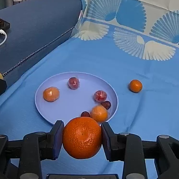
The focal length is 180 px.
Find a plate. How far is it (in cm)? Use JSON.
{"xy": [60, 107], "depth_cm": 43.2}
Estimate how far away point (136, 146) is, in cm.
8.2
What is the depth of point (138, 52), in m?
0.672
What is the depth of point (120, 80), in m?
0.540
